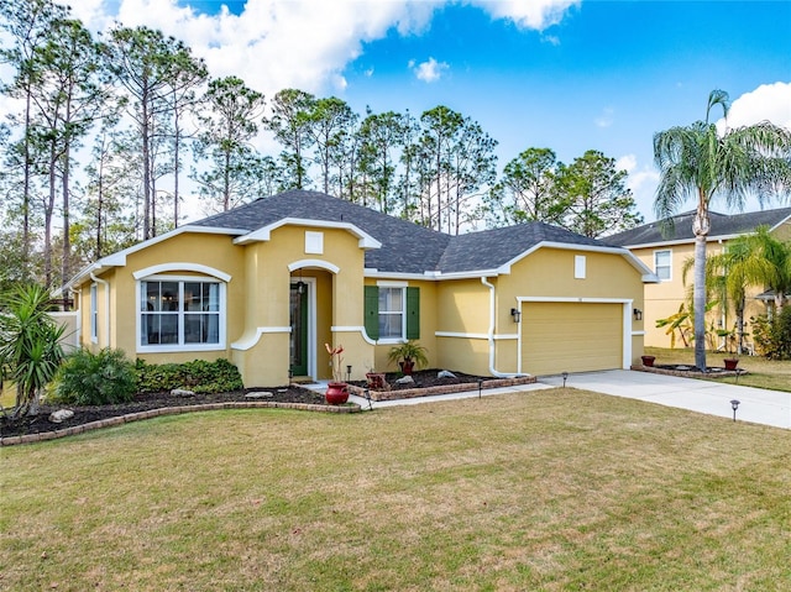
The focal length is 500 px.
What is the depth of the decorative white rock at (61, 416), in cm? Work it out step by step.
Endpoints: (49, 420), (73, 411)
Actual span ~ 40.1 cm
Span in the image = sqrt((73 - 49)**2 + (420 - 411)**2) = 26 px
Depth = focal length * actual span / span in the image = 500 * 40.1 / 26 = 771.2 cm
